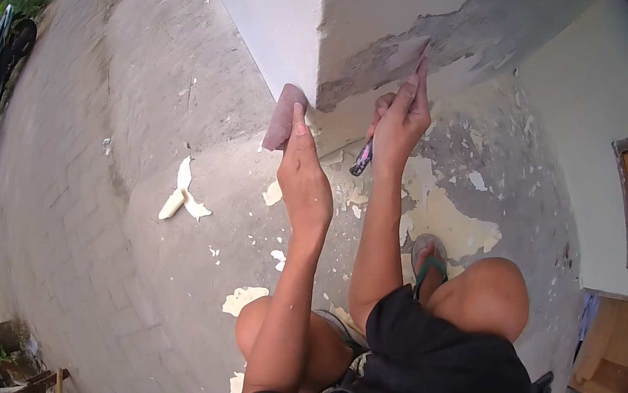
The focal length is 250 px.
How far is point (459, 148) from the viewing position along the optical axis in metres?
0.611

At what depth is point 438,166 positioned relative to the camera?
61.2cm

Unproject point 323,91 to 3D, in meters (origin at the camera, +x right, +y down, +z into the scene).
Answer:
(0.012, -0.123, 0.270)

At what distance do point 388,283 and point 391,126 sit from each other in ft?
0.683

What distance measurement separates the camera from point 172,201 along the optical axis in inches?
24.92

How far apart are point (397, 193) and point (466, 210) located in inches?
17.64

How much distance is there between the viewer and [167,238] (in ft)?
2.086

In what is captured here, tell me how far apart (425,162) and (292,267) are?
1.680 ft

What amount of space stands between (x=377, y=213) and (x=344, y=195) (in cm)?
32.3

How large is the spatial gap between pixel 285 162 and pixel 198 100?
0.653m

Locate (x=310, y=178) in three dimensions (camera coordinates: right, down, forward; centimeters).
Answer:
(-0.3, -1.7, 23.4)

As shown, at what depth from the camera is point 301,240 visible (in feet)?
0.809

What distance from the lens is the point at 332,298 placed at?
1.980ft

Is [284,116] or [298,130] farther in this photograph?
[284,116]

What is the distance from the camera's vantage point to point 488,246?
1.911ft

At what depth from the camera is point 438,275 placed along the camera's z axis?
1.817 feet

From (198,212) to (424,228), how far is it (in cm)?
61.7

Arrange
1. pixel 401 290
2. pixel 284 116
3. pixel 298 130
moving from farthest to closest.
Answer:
pixel 401 290, pixel 284 116, pixel 298 130

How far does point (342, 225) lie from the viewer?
2.024ft

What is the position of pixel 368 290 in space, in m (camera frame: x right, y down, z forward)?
(0.077, 0.132, 0.324)

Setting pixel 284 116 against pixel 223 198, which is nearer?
pixel 284 116

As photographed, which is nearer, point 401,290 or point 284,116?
point 284,116

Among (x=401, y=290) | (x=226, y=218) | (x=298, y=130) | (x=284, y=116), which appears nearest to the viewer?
(x=298, y=130)
